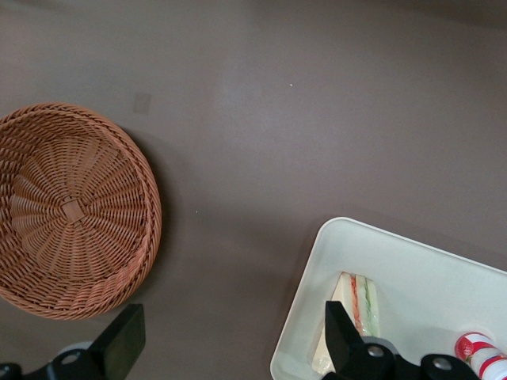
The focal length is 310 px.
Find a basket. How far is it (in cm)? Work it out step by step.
Pixel: (75, 238)
Opposite edges: (80, 108), (80, 317)
Size in the image = 317 - 108 = 209 px
Real size ≈ 28.1 cm
Depth = focal length × real size / size in the image = 310 × 28.1 / 209 = 41.7 cm
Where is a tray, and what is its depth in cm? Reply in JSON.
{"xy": [428, 270], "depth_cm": 41.7}
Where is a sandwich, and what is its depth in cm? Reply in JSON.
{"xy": [358, 304], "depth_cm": 39.9}
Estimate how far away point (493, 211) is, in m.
0.41
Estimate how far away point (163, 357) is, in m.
0.47
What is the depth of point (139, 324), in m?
0.14
